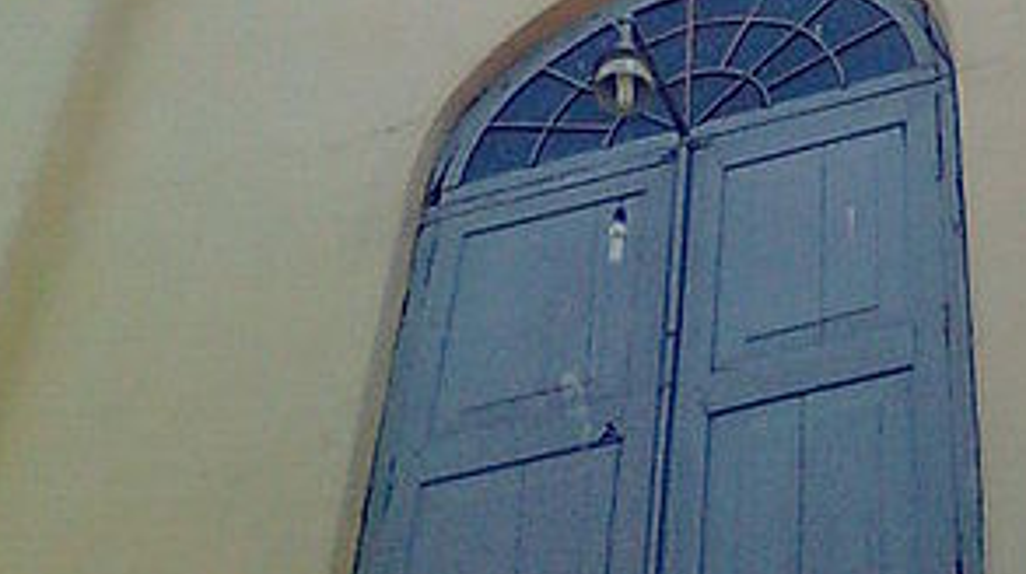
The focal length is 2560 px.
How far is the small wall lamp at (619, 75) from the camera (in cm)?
649.6
